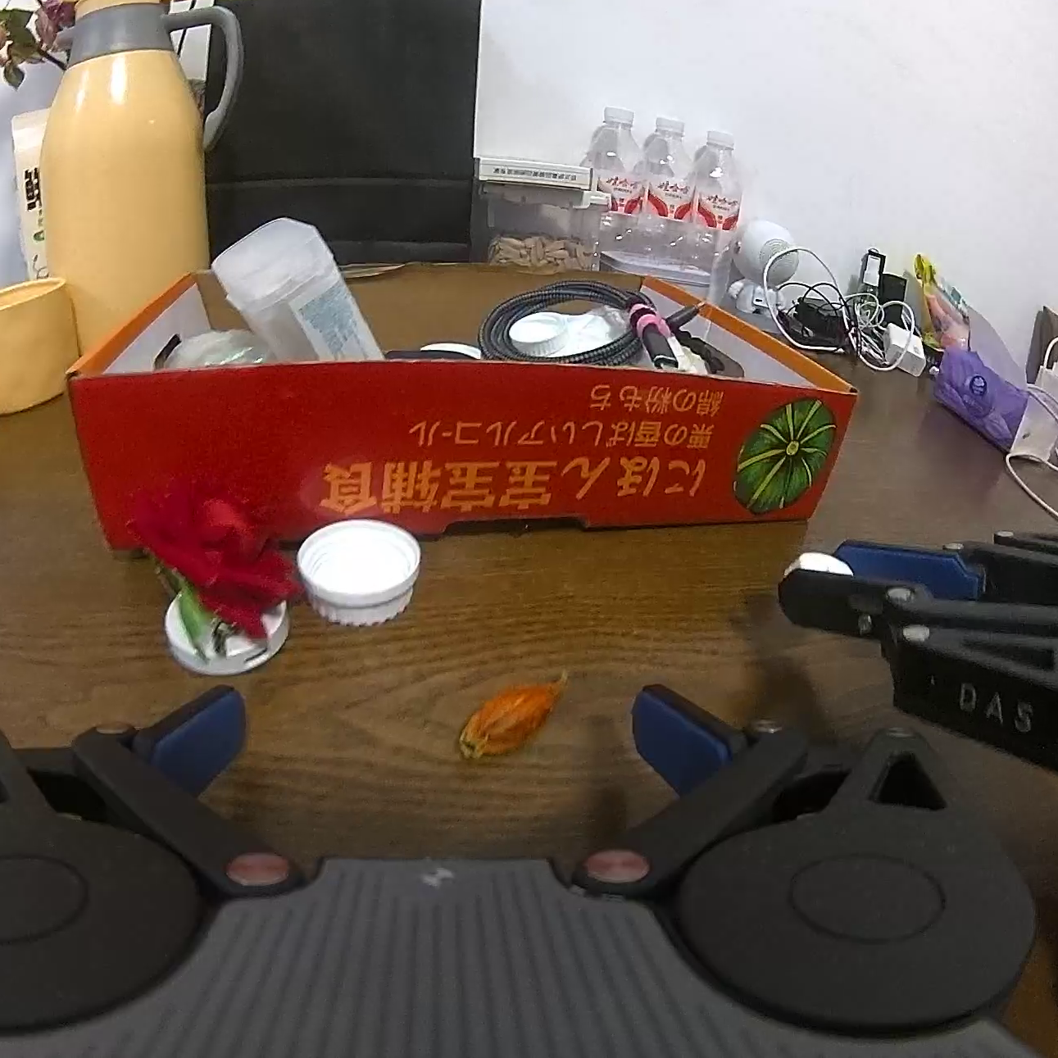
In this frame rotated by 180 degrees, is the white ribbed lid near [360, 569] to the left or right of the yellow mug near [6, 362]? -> Left
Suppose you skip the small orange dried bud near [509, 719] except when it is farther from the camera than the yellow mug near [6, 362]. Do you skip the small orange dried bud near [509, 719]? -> Yes
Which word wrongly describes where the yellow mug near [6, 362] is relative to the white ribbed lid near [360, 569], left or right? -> Right
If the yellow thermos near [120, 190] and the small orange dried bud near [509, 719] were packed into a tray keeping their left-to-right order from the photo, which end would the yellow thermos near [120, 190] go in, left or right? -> Left
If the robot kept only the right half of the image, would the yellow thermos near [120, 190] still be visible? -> No
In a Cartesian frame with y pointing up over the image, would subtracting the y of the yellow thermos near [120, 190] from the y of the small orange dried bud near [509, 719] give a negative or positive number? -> Negative
